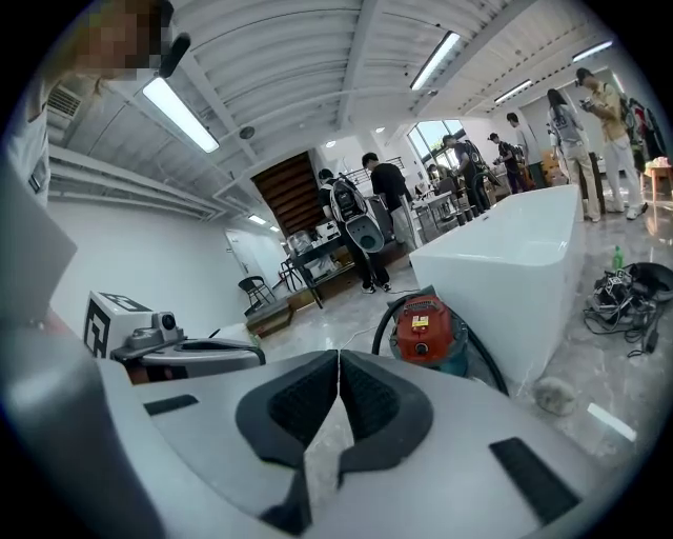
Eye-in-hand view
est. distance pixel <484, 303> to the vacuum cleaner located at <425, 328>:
0.28 metres
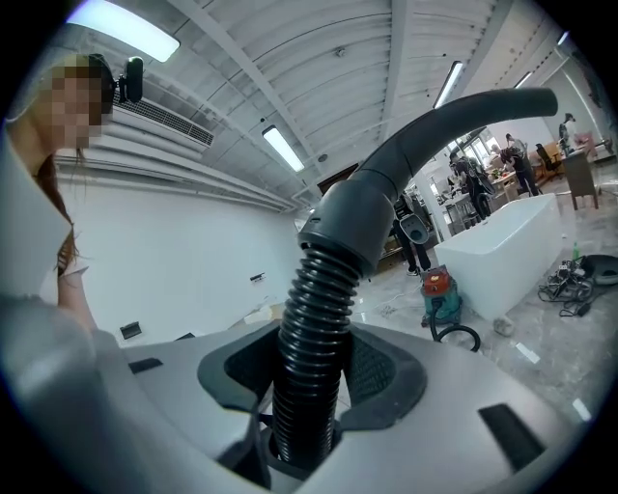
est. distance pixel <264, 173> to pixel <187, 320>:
2.71 metres
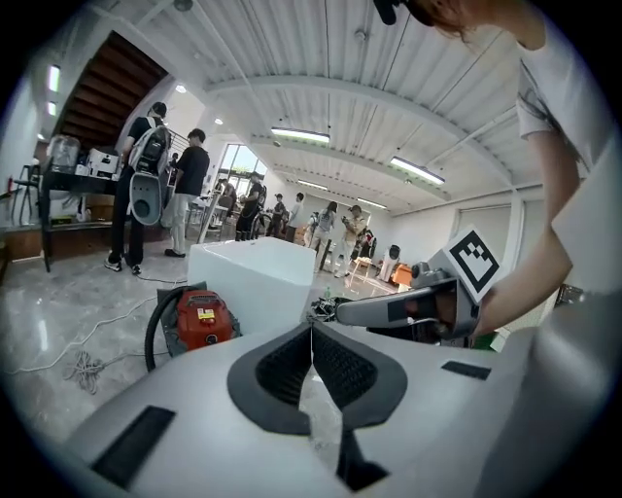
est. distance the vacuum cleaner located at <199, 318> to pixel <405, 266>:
4.59 metres
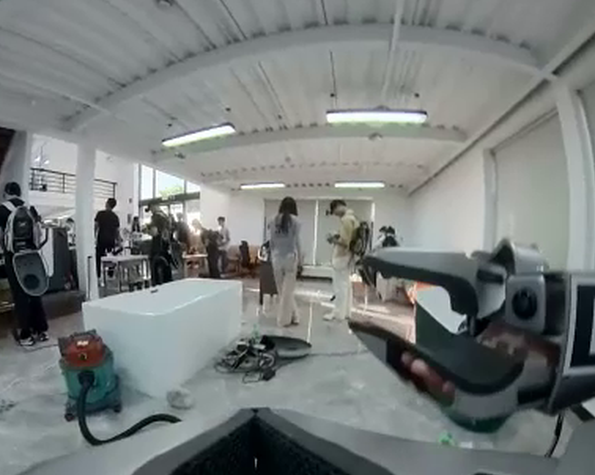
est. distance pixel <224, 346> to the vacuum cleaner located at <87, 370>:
1.30 metres
